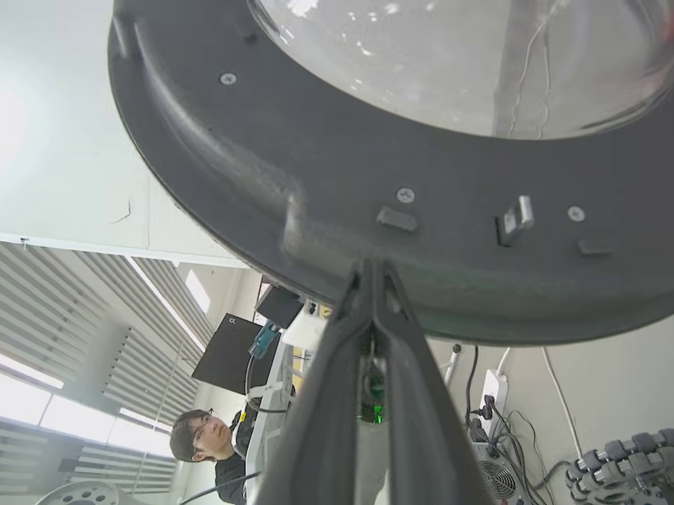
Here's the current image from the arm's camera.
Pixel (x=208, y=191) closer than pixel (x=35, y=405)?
Yes
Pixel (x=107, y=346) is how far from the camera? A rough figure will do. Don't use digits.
Three hundred thirty centimetres
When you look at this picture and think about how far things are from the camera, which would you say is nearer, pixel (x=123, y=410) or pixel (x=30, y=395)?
Pixel (x=30, y=395)
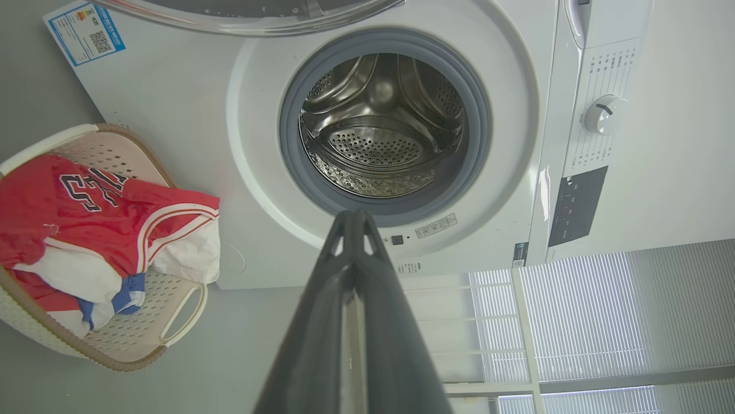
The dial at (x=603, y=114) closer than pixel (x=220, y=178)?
Yes
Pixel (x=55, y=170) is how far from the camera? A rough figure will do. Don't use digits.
Thirty-seven centimetres
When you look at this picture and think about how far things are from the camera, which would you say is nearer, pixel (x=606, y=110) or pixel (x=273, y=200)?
Pixel (x=606, y=110)
